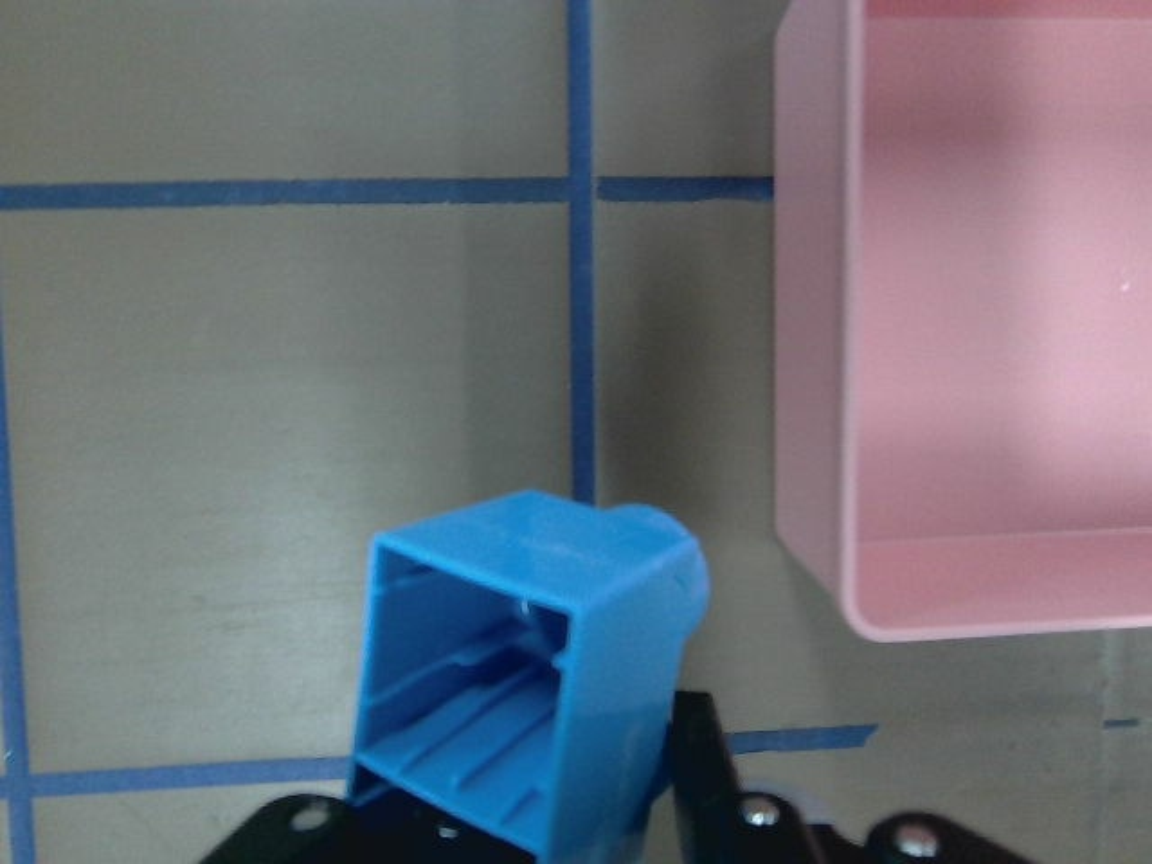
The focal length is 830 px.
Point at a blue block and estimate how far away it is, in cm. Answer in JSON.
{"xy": [501, 747], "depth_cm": 13.1}
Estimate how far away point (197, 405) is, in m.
0.34
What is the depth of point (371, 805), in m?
0.12
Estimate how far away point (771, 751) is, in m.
0.37
